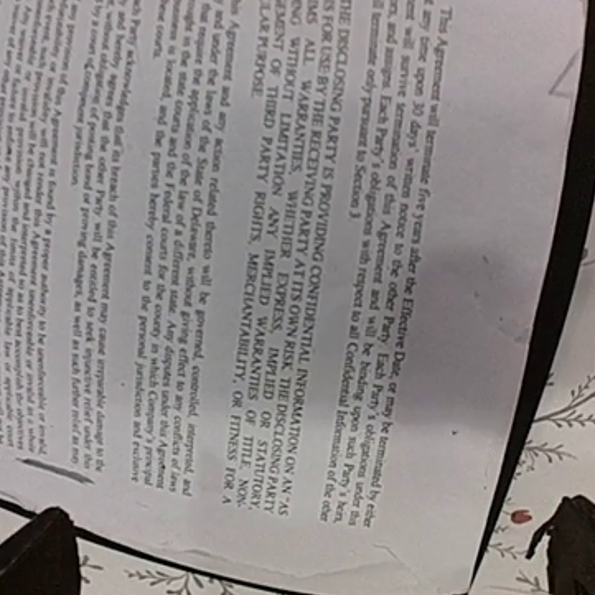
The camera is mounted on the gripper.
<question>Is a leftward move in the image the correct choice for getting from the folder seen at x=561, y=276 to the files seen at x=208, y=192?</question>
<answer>yes</answer>
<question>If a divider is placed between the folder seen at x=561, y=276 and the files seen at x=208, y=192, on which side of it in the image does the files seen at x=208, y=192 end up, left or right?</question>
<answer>left</answer>
